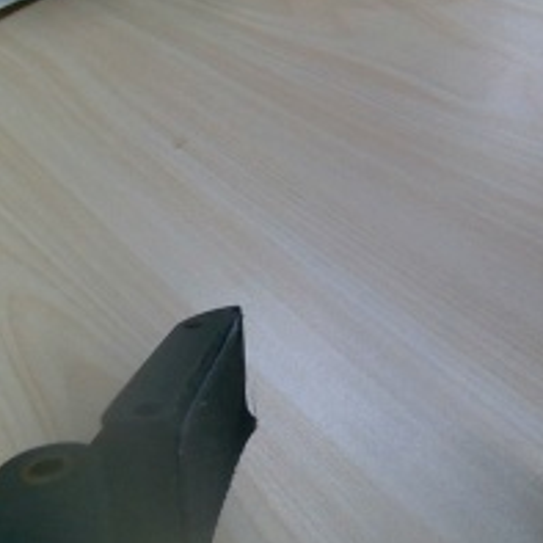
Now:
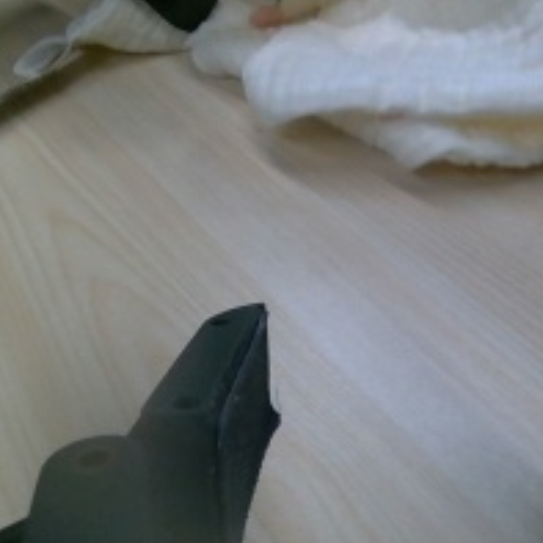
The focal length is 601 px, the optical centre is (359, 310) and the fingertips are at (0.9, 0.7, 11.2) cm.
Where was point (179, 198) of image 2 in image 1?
[98, 213]
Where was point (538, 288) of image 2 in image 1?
[440, 281]
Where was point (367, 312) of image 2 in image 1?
[282, 314]
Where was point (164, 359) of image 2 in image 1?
[88, 372]
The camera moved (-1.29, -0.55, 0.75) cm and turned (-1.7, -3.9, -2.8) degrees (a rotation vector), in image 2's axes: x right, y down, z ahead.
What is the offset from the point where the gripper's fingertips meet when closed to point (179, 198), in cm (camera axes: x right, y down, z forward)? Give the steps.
Match in image 1: (98, 213)
Lens distortion: small
Corrected for the turn = (98, 213) rotated by (1.7, 3.9, 2.8) degrees = (149, 186)
Parallax in x = 149 - 179 = -30 px
Pixels from centre = 149 - 359 = -210 px
Depth = (focal length * move right - pixels from centre * move ahead) / parallax = (601 * (-1.29) - (-210) * 0.75) / (-30) = (-775.29 - (-157.5)) / (-30) = -617.79 / (-30) = 20.6 cm
Right of the camera = (x - centre x) * depth / focal length = (179 - 359) * 20.6 / 601 = -6.2 cm
Down from the camera = (y - centre y) * depth / focal length = (198 - 310) * 20.6 / 601 = -3.8 cm
From the fingertips = (right, down, depth) - fingertips = (-6.2, -3.8, 20.6) - (0.9, 0.7, 11.2) = (-7.1, -4.5, 9.4) cm
Would the fingertips close on that exact spot? no
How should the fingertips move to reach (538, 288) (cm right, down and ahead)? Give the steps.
Match in image 1: (440, 281)
Lens distortion: small
Corrected for the turn = (440, 281) rotated by (1.7, 3.9, 2.8) degrees = (484, 268)
Parallax in x = 484 - 538 = -54 px
Pixels from centre = 484 - 359 = 125 px
Depth = (focal length * move right - pixels from centre * move ahead) / parallax = (601 * (-1.29) - 125 * 0.75) / (-54) = (-775.29 - 93.75) / (-54) = -869.04 / (-54) = 16.1 cm
Right of the camera = (x - centre x) * depth / focal length = (538 - 359) * 16.1 / 601 = 4.8 cm
Down from the camera = (y - centre y) * depth / focal length = (288 - 310) * 16.1 / 601 = -0.6 cm
From the fingertips = (right, down, depth) - fingertips = (4.8, -0.6, 16.1) - (0.9, 0.7, 11.2) = (3.9, -1.3, 4.9) cm
Would the fingertips close on that exact spot? no
